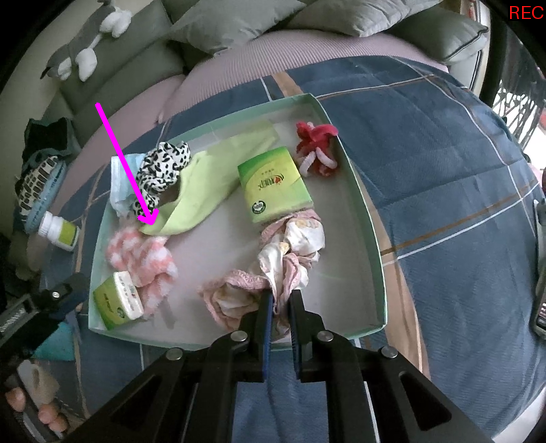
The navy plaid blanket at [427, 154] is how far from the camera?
From the lens, the navy plaid blanket at [427, 154] is about 14.8 centimetres away.
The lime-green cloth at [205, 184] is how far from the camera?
In this image, the depth of the lime-green cloth at [205, 184] is roughly 20.4 centimetres.
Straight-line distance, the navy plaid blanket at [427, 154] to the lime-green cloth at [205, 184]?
A string stretched from the navy plaid blanket at [427, 154] to the lime-green cloth at [205, 184] would measure 22.4 centimetres.
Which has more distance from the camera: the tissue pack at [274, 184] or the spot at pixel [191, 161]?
Of the spot at pixel [191, 161] and the tissue pack at [274, 184], the one sitting further away is the spot at pixel [191, 161].
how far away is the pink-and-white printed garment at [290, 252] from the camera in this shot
The estimated depth of the pink-and-white printed garment at [290, 252] from the camera is 13.4 centimetres.
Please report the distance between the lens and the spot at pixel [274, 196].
The spot at pixel [274, 196] has a depth from the camera of 15.1 centimetres.
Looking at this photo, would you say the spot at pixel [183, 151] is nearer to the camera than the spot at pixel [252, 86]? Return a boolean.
true
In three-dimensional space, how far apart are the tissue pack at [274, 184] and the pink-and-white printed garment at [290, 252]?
The distance from the tissue pack at [274, 184] to the pink-and-white printed garment at [290, 252] is 5.5 centimetres.
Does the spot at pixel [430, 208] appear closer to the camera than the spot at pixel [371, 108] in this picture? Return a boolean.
true
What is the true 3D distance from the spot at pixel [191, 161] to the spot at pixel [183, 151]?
From the spot at pixel [191, 161] to the spot at pixel [183, 151] it is 2.9 centimetres.
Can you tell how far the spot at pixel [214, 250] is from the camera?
The distance between the lens and the spot at pixel [214, 250] is 17.7 centimetres.
